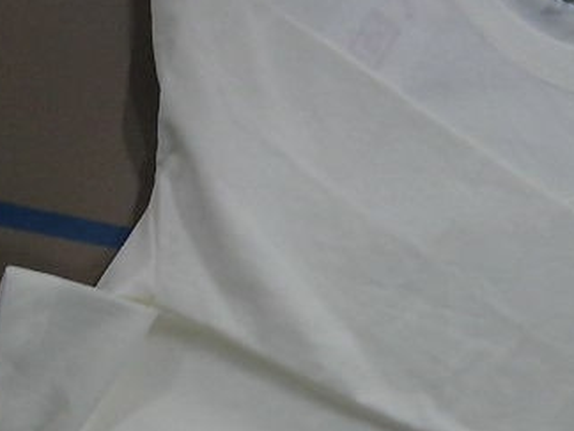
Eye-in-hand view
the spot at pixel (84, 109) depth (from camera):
337 millimetres.
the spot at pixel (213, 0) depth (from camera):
369 millimetres.
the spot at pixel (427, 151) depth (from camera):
396 millimetres.
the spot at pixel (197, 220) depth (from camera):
342 millimetres.
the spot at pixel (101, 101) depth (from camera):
341 millimetres.
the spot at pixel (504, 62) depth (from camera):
431 millimetres.
